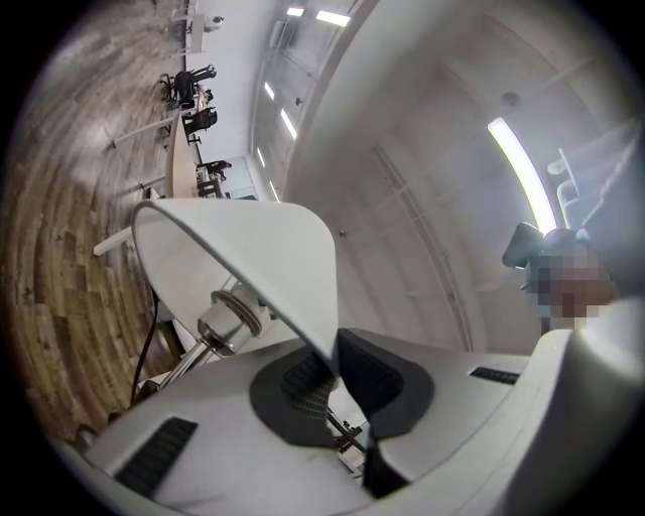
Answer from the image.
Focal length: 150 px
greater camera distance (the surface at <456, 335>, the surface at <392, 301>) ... The surface at <392, 301>.
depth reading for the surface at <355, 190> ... 3.3 metres.
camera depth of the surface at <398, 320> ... 3.6 metres.
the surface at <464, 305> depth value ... 1.9 metres.
